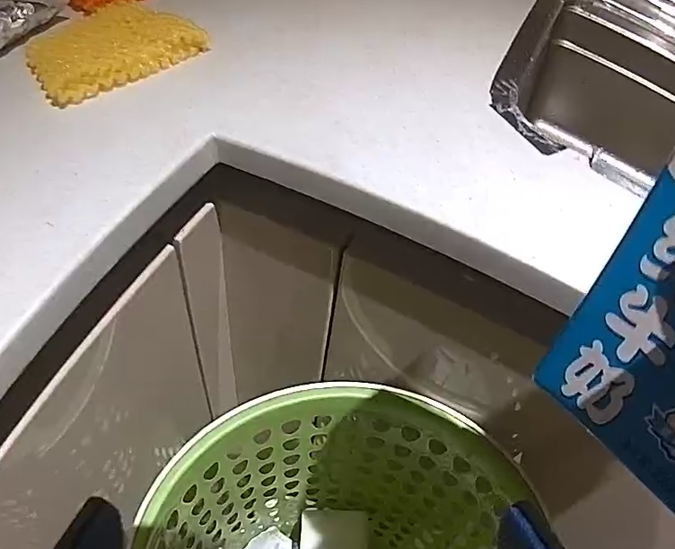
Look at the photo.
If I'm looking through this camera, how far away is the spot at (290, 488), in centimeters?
~44.0 cm
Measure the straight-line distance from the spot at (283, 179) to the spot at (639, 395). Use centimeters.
~18.7 cm
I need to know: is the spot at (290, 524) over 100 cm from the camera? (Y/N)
N
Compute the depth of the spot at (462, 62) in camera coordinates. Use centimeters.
~33.9 cm
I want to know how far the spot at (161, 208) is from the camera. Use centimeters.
~24.6 cm
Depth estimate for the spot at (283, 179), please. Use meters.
~0.263 m
